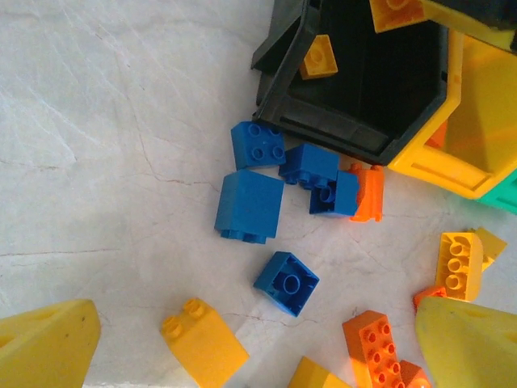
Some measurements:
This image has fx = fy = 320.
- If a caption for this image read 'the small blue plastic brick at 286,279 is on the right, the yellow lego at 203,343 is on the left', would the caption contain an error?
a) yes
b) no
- b) no
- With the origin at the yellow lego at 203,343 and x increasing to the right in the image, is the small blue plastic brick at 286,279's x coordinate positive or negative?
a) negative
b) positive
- b) positive
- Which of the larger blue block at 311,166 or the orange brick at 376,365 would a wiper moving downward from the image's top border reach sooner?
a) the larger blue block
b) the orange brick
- a) the larger blue block
